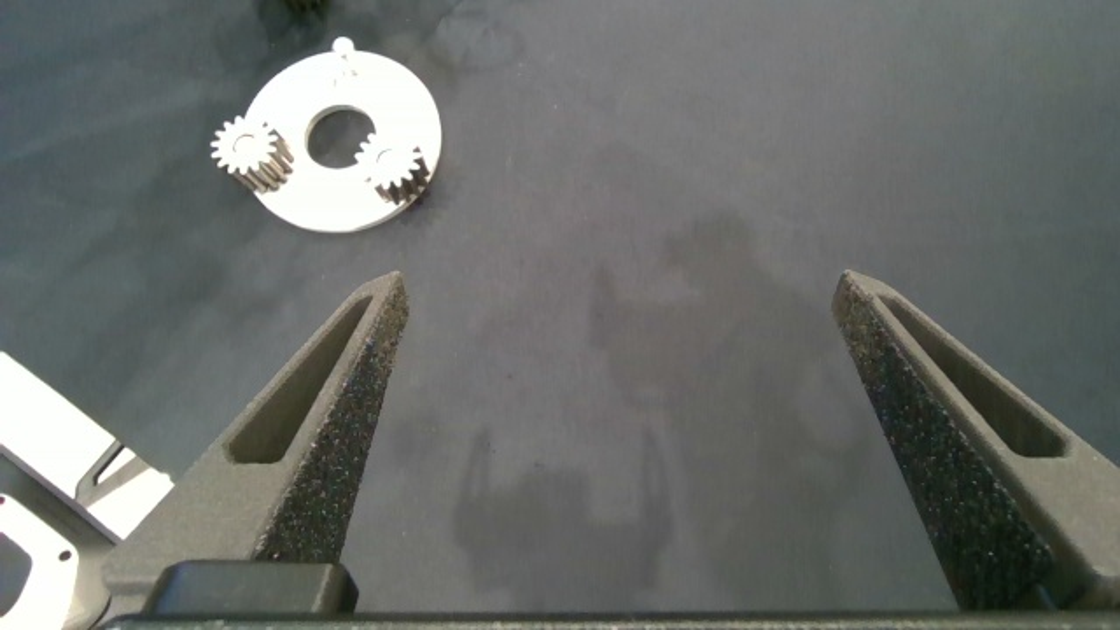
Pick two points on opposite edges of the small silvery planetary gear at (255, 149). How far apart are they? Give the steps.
True size ≈ 3.9 cm
Edges: (237, 177), (271, 128)
Size in pixels = √((271 − 237)² + (177 − 128)²) = 60 px
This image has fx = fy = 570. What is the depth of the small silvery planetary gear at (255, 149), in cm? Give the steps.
Distance from the camera = focal length × true size / size in pixels = 570 × 3.9 / 60 = 37.0 cm
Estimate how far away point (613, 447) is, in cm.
35.9
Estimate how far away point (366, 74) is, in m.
0.404
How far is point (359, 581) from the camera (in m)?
0.337
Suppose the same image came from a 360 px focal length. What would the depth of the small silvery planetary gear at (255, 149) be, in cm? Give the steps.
Distance from the camera = focal length × true size / size in pixels = 360 × 3.9 / 60 = 23.4 cm
